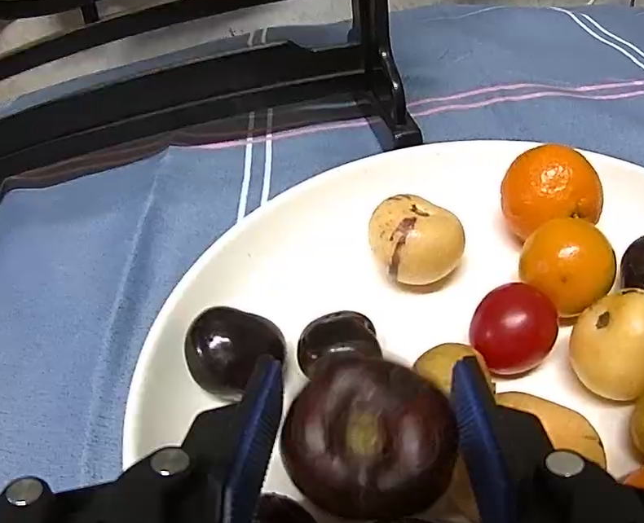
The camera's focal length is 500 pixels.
Operator: Give me the range from the camera to the spot at pixel (59, 377).
[a] 9.3 cm
[b] 2.2 cm
[c] 4.5 cm
[d] 19.4 cm
Robot: d
Operator: How much further from the lens than the spot at pixel (603, 511) is the spot at pixel (177, 415)?
[a] 6.4 cm
[b] 9.5 cm
[c] 4.3 cm
[d] 14.1 cm
Robot: b
Operator: how far is the spot at pixel (59, 504) from the spot at pixel (161, 206) in real life
[a] 13.1 cm
[b] 22.3 cm
Robot: b
Operator: what is distance of the spot at pixel (321, 409) to the camera
[a] 10.7 cm
[b] 43.9 cm
[c] 21.7 cm
Robot: a
